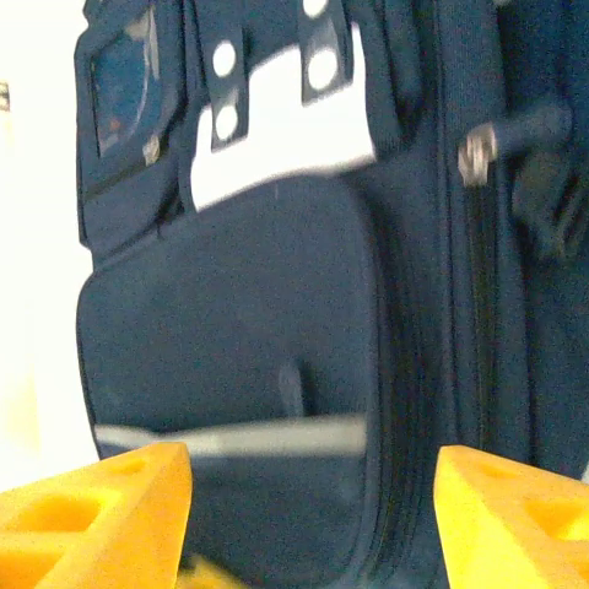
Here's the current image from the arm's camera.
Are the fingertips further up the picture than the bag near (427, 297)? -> no
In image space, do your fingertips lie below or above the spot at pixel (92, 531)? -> above
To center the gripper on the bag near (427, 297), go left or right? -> right
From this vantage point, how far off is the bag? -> 16.3 centimetres
